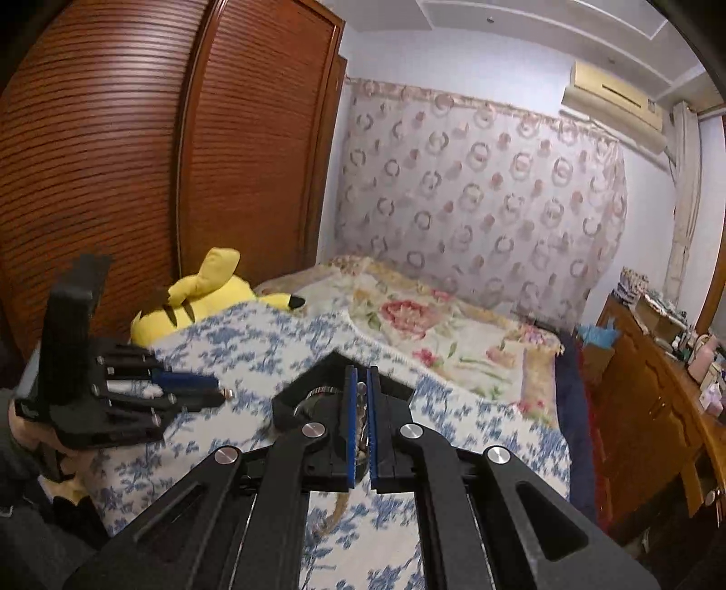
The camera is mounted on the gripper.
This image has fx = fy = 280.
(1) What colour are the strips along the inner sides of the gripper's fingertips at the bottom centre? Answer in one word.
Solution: Blue
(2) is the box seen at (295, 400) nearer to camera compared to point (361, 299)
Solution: yes
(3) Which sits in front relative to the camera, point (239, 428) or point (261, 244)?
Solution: point (239, 428)
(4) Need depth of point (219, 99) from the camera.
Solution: 67 centimeters
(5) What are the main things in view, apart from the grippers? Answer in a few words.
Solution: Bed, yellow plush toy, black box, curtain, air conditioner, wooden wardrobe, cluttered desk
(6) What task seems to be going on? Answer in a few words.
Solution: Possibly moving small items into or out of a box
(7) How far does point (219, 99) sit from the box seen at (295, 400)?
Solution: 97 centimeters
